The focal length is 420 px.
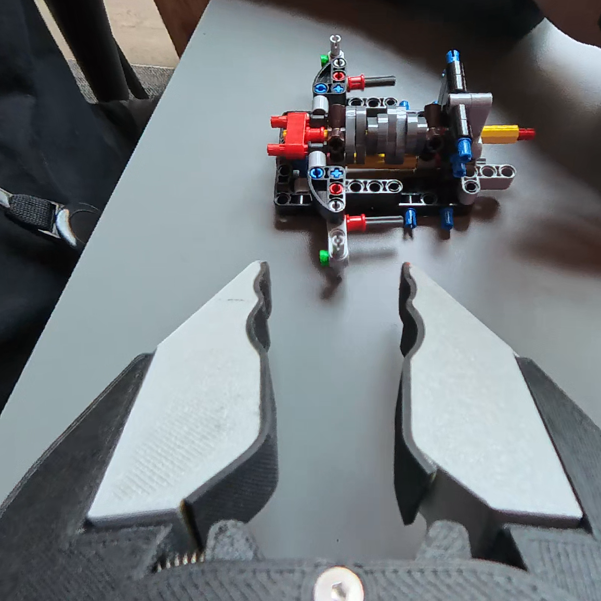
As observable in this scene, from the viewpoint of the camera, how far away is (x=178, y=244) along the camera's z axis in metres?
0.20

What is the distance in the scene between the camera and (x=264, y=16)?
0.839 feet

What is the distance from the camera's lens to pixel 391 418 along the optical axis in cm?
15.3

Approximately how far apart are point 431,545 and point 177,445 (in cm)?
4.4

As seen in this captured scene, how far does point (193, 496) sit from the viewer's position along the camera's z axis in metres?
0.07

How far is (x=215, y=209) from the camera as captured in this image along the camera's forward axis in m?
0.20

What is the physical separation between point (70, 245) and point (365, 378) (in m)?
0.16

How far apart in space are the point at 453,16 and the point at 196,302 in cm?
20.9

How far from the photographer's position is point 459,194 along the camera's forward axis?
0.17m

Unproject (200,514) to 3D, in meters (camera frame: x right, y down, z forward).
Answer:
(-0.015, 0.033, 0.065)

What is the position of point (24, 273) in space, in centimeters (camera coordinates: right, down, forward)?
(-13.9, -1.4, 22.6)

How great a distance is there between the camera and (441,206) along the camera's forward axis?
0.582ft

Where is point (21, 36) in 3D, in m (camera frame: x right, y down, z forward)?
(-0.145, -0.138, 0.235)

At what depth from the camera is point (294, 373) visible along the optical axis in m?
0.17

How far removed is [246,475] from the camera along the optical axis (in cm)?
7.0
